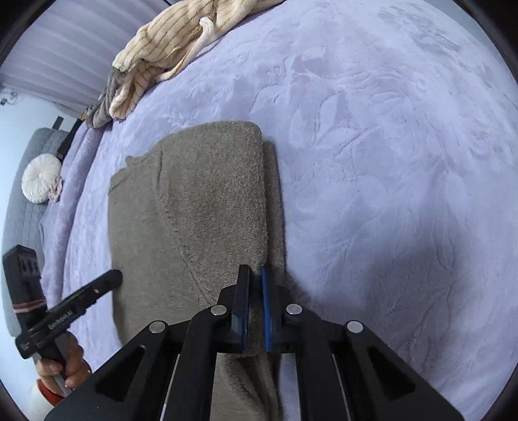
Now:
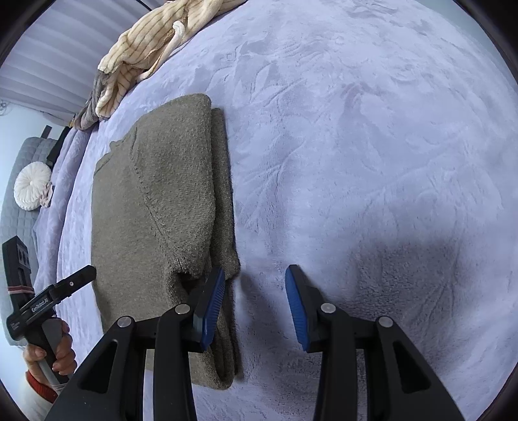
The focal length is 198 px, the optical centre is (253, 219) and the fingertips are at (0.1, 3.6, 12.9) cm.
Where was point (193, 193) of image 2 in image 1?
[243, 259]
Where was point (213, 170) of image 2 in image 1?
[268, 233]
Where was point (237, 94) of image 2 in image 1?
[295, 127]
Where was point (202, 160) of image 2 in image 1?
[256, 222]
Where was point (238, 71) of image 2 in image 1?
[295, 95]
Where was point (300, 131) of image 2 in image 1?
[376, 199]
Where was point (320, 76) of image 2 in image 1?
[401, 130]
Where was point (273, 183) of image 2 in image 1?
[340, 260]
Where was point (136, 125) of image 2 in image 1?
[161, 148]
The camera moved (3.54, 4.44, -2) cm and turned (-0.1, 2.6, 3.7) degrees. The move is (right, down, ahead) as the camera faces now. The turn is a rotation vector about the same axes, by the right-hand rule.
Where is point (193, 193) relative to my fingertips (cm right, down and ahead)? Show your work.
Same point in image 1: (243, 259)
Lens distortion: small
Without the rotation = (243, 259) rotated by (0.1, -2.6, -3.7) degrees = (237, 260)
Parallax in y = 260 - 193 = 67 px
Pixels from centre = 260 - 219 = 41 px
Depth = (focal length × move down - pixels from centre × move ahead) / parallax = (198 × 4.44 - 41 × (-2)) / 67 = (879.12 - (-82)) / 67 = 961.12 / 67 = 14.3 cm
Right of the camera ≈ -4.5 cm
Down from the camera ≈ -1.9 cm
Offset = (right, down, depth) - fingertips = (-4.5, -1.9, 14.3) - (0.1, 3.6, 12.9) = (-4.6, -5.5, 1.4) cm
Would the fingertips close on that exact spot? no
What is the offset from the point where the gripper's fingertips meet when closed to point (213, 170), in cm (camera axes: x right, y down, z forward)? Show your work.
Same point in image 1: (268, 233)
Lens distortion: small
Without the rotation = (268, 233) rotated by (0.1, -2.6, -3.7) degrees = (260, 232)
Parallax in y = 232 - 170 = 62 px
Pixels from centre = 232 - 219 = 13 px
Depth = (focal length × move down - pixels from centre × move ahead) / parallax = (198 × 4.44 - 13 × (-2)) / 62 = (879.12 - (-26)) / 62 = 905.12 / 62 = 14.6 cm
Right of the camera ≈ -3.1 cm
Down from the camera ≈ -3.7 cm
Offset = (right, down, depth) - fingertips = (-3.1, -3.7, 14.6) - (0.1, 3.6, 12.9) = (-3.2, -7.3, 1.7) cm
Would the fingertips close on that exact spot? no
